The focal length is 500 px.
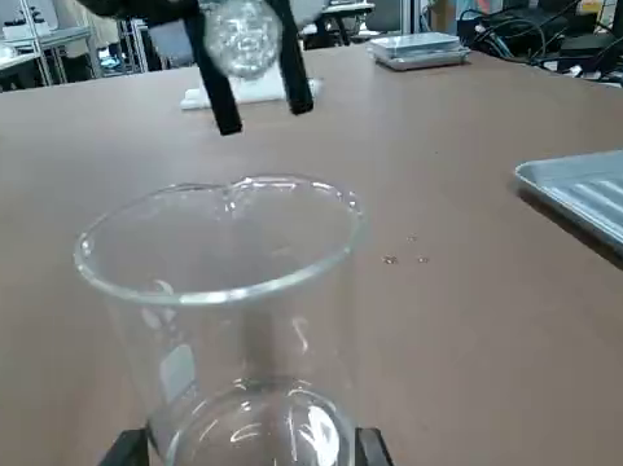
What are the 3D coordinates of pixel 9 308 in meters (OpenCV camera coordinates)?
(-0.185, 0.046, 0.293)

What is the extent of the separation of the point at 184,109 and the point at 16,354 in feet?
2.03

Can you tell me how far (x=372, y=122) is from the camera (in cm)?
62.4

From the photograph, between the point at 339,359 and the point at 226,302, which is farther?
the point at 339,359

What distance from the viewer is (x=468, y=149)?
1.628 feet

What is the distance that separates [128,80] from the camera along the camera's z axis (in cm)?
119.0

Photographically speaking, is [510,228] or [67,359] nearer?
[67,359]

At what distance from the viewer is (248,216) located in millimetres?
165

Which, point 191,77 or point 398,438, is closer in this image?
point 398,438

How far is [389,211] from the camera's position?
0.38 m

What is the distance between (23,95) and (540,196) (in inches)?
47.07

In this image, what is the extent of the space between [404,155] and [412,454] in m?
0.35

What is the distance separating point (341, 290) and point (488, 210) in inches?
6.45

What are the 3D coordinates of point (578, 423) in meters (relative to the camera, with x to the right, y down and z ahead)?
(0.100, 0.072, 0.187)

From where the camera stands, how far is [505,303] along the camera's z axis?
0.854 feet

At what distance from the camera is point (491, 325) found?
245 millimetres

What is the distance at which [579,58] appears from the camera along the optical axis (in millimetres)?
823
